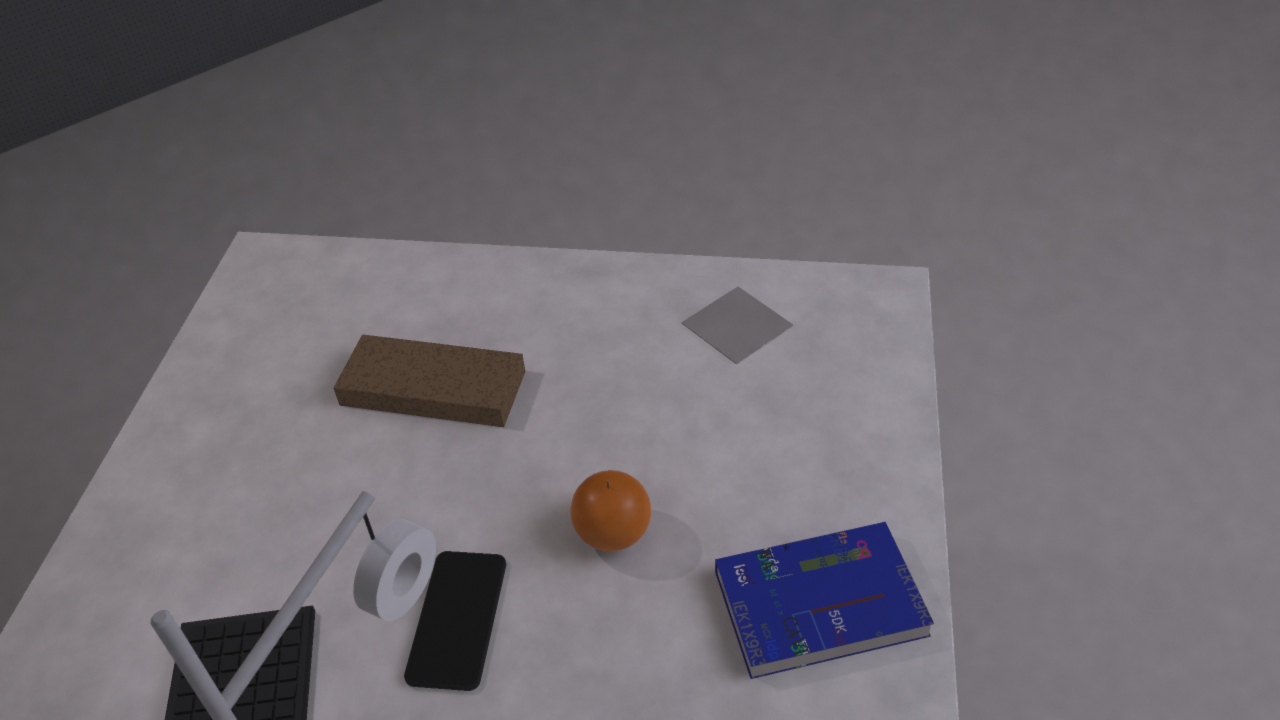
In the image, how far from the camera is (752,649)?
42.31 inches

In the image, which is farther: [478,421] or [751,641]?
[478,421]

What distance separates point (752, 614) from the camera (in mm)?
1101

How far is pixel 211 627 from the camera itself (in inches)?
44.29

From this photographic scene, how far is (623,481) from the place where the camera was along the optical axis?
115.7cm

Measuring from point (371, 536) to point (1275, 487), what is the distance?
217.2cm

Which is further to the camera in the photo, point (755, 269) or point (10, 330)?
point (10, 330)

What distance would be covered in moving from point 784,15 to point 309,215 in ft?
5.55

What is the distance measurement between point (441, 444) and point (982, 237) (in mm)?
2011

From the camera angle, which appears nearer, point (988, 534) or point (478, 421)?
point (478, 421)

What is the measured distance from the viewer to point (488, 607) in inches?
44.78

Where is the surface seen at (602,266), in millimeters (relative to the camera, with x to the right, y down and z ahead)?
(-50, -123, 1507)

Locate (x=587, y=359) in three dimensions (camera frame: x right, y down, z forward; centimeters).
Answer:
(-6.4, -0.1, 138.7)

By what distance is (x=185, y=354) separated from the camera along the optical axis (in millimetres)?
1424

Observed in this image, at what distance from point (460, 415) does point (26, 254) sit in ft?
7.47

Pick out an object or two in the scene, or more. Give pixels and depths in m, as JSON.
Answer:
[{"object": "phone", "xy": [456, 621], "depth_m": 1.128}]

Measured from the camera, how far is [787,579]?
112.7 centimetres

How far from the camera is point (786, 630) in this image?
1.09m
